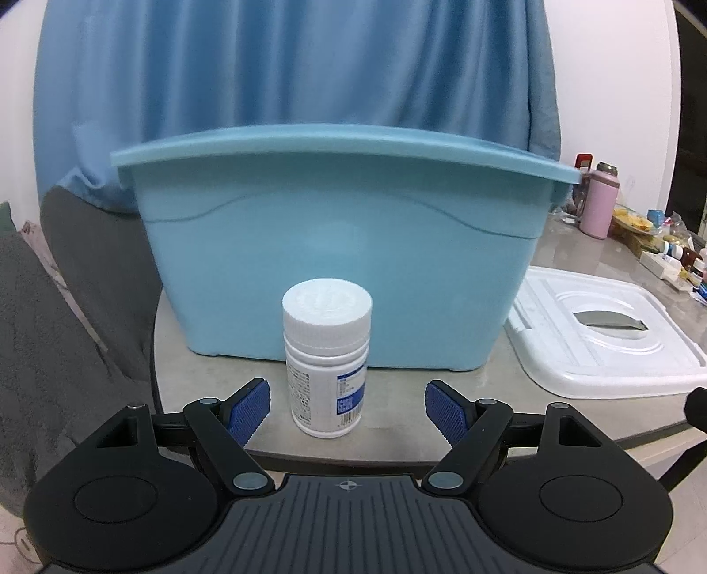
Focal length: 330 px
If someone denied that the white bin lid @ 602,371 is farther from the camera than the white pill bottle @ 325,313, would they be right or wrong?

wrong

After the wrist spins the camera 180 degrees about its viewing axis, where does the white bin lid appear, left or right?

left

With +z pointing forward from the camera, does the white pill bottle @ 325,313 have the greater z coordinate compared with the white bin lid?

no

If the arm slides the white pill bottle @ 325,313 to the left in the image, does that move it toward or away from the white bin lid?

away from

